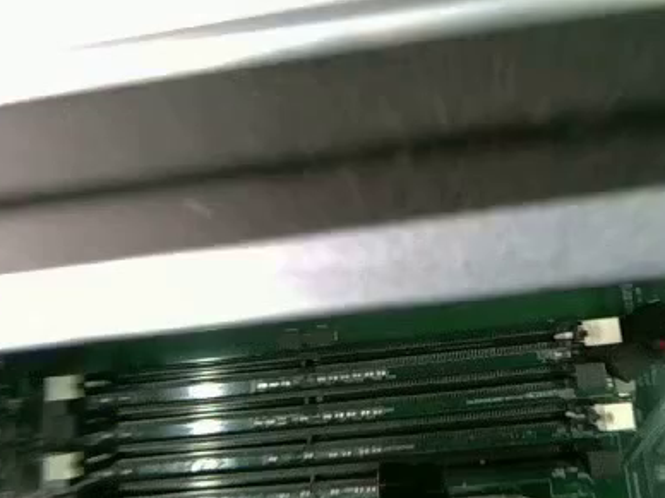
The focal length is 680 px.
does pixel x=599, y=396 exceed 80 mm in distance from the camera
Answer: Yes
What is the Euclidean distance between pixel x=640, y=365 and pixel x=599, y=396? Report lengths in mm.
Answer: Around 16 mm.
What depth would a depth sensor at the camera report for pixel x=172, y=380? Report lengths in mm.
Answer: About 200 mm from the camera.
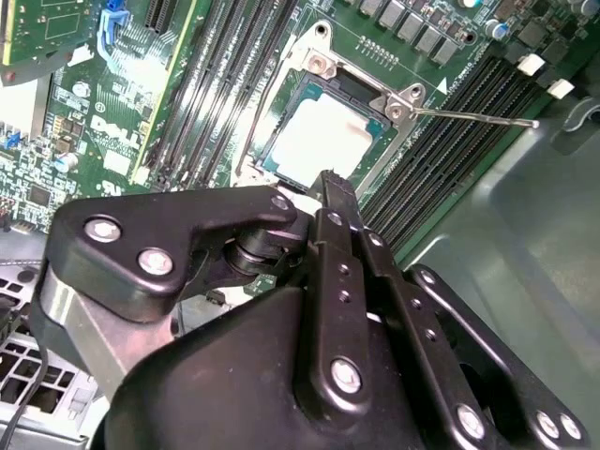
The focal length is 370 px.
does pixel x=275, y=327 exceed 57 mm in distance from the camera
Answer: Yes
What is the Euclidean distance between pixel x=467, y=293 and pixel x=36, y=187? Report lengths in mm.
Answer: Around 252 mm.
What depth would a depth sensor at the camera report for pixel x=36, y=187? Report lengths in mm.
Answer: About 219 mm from the camera.
